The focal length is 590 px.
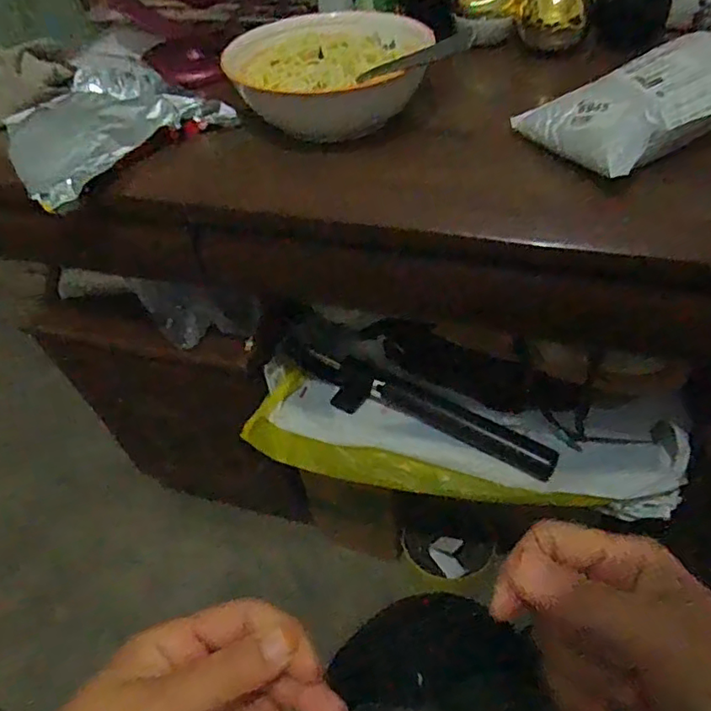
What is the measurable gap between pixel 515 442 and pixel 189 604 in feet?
2.116

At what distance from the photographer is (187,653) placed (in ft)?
0.778

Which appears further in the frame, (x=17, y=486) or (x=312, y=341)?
(x=17, y=486)

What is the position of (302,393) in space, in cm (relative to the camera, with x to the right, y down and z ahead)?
(-6.2, 4.7, 71.4)

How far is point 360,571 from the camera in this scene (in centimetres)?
92.0

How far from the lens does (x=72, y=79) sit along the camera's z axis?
24.56 inches

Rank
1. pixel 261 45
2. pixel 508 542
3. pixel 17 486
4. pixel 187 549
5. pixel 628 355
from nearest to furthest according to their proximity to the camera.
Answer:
pixel 261 45, pixel 628 355, pixel 508 542, pixel 187 549, pixel 17 486

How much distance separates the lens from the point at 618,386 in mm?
602

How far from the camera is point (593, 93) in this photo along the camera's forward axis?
0.457 metres

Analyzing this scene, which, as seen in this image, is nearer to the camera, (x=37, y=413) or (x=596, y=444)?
(x=596, y=444)

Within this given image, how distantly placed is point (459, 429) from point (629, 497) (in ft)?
0.642

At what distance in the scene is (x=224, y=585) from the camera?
0.985m

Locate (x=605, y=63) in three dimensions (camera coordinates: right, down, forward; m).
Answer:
(0.253, -0.293, 0.612)

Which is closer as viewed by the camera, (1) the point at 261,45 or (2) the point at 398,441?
(1) the point at 261,45

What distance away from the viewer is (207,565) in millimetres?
1015

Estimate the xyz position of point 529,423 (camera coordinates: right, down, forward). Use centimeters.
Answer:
(19.6, 7.7, 65.4)

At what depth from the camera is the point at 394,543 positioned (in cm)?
89.7

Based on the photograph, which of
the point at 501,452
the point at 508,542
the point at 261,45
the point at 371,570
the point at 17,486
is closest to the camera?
the point at 261,45

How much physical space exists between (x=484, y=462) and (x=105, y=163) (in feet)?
1.556

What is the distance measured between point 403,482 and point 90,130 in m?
0.471

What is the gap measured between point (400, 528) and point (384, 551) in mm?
48

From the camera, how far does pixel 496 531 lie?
2.680 ft

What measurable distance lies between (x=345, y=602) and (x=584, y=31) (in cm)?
82.2
